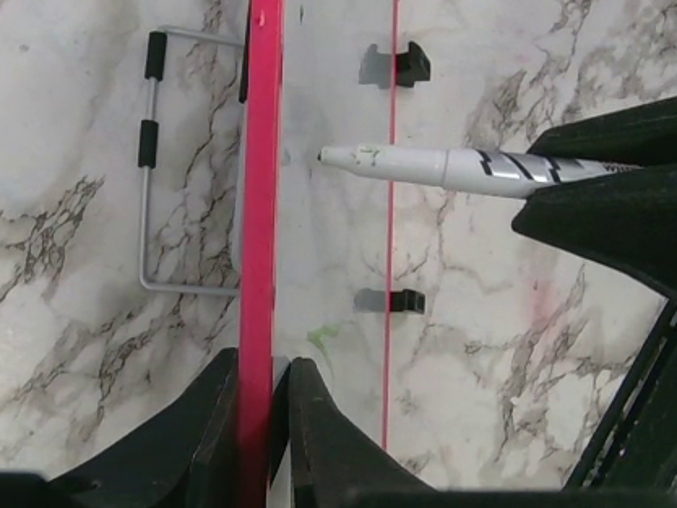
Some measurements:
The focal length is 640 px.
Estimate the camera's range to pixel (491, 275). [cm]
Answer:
45.0
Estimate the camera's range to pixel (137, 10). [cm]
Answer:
36.6
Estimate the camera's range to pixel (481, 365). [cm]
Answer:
44.0
